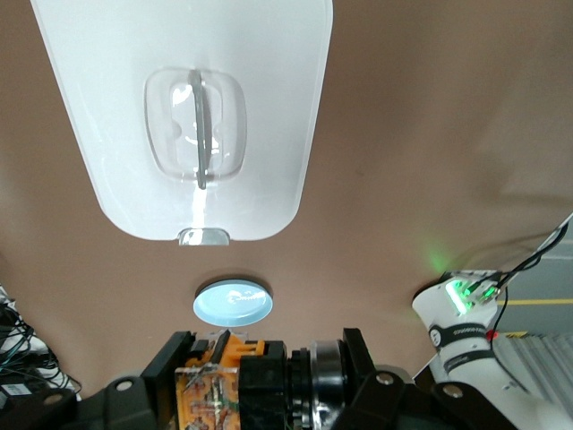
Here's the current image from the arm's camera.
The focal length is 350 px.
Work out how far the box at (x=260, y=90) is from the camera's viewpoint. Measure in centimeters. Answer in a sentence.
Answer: From where the picture was taken, the box at (x=260, y=90) is about 33.0 cm away.
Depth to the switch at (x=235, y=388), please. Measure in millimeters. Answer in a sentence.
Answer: Looking through the camera, the switch at (x=235, y=388) is about 125 mm away.
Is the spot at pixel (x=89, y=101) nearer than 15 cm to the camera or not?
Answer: no
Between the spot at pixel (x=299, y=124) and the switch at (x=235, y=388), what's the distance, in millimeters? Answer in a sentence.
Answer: In the real scene, the spot at pixel (x=299, y=124) and the switch at (x=235, y=388) are separated by 285 mm, point to point.
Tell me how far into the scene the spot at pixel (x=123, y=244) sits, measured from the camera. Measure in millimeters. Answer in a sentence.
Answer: From the viewpoint of this photo, the spot at pixel (x=123, y=244) is 666 mm away.
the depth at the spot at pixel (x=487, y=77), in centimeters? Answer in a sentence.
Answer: The estimated depth of the spot at pixel (x=487, y=77) from the camera is 50.6 cm.
